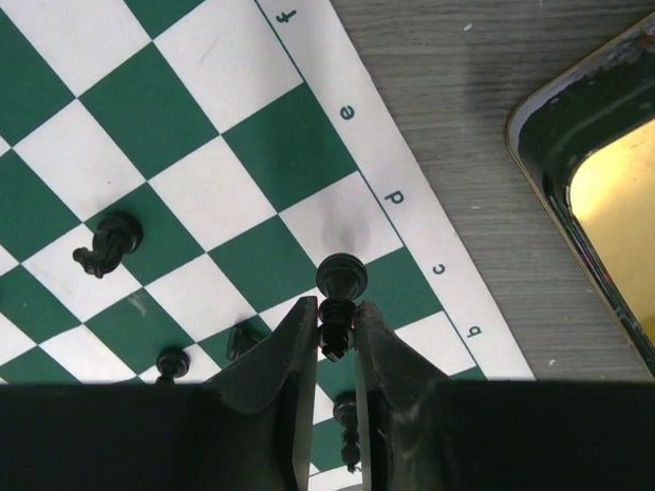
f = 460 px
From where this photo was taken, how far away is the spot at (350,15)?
about 0.147 meters
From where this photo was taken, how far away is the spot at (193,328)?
about 0.216 meters
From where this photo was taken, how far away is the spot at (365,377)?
about 0.087 meters
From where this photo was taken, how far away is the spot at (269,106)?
about 0.163 meters
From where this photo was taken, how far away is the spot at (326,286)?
about 0.165 meters
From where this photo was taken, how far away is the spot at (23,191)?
about 0.188 meters
